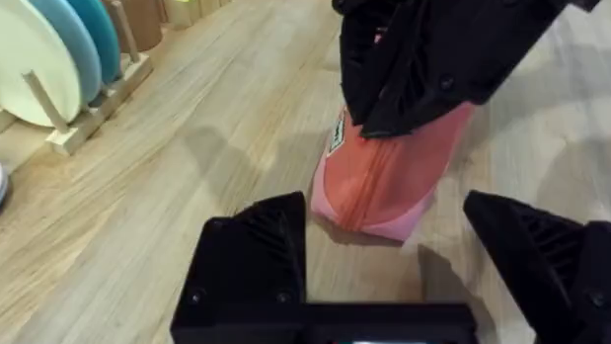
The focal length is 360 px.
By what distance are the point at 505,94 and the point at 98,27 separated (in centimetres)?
39.4

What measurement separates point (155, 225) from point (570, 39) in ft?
1.82

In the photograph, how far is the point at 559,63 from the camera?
441 millimetres

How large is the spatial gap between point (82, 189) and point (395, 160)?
0.23 metres

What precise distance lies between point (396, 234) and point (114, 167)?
22.4 centimetres

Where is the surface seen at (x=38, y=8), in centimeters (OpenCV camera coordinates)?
(-17.6, -10.8, 23.8)

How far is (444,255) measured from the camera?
26.2cm

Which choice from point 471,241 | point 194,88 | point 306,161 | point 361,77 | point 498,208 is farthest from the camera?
point 194,88

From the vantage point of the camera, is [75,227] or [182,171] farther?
[182,171]

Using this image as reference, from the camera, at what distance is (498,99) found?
1.269ft

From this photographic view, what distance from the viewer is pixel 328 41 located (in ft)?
1.41

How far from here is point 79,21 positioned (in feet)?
0.83

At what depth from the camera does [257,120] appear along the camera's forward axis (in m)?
0.33

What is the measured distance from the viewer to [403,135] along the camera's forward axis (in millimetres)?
200

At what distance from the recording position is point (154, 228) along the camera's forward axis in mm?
256

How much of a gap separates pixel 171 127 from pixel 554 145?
36.1 cm

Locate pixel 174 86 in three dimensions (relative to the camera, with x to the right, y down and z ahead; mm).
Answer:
(-129, -84, 354)

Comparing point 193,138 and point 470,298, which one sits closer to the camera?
point 470,298

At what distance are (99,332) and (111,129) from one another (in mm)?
172

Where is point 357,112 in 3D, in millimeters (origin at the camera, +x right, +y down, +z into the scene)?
(29, -33, 201)

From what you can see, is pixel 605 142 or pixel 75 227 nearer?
pixel 75 227

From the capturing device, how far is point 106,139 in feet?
1.00

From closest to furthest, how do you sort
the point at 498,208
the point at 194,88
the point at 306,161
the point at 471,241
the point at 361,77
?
the point at 498,208 → the point at 361,77 → the point at 471,241 → the point at 306,161 → the point at 194,88
